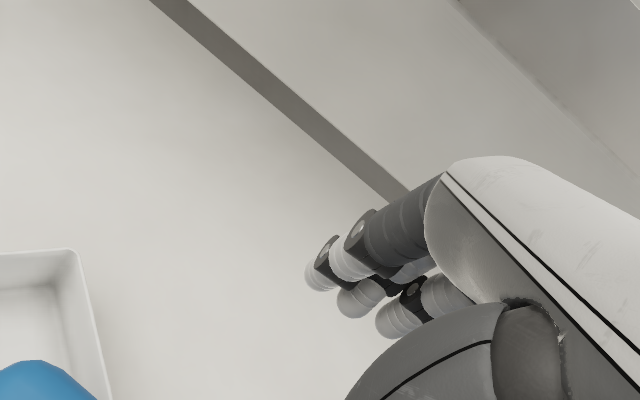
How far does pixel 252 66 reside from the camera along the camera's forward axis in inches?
47.18

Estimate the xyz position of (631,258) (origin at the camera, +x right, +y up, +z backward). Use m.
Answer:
(0.054, -0.010, -0.092)

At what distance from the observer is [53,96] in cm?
71.9

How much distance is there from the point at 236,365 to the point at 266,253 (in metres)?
0.181

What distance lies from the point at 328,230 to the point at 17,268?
19.38 inches

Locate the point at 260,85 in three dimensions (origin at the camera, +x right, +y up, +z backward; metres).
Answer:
(-0.136, 0.262, -1.222)

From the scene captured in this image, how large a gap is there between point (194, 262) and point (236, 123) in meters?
0.291

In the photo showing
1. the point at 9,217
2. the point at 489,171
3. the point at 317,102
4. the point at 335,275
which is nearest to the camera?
the point at 489,171

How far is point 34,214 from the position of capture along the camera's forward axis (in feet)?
2.026

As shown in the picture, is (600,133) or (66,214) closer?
(66,214)

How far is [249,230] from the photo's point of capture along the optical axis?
79.8 cm

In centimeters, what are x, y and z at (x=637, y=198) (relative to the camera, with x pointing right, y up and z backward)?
(51.6, 0.2, -86.7)

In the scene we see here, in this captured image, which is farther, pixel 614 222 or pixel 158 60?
pixel 158 60

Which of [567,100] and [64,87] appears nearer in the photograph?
[64,87]

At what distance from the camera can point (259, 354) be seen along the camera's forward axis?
2.283ft

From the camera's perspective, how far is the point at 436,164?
0.944 m

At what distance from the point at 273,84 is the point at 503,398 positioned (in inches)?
45.76

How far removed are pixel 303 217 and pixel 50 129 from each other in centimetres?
39.4

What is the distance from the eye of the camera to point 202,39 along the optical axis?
1196mm

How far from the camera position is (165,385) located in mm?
603

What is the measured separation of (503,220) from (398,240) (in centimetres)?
7.8

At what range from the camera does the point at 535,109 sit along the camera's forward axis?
83.1 centimetres

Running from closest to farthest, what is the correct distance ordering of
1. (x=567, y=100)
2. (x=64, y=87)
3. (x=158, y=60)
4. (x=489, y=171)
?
1. (x=489, y=171)
2. (x=64, y=87)
3. (x=158, y=60)
4. (x=567, y=100)
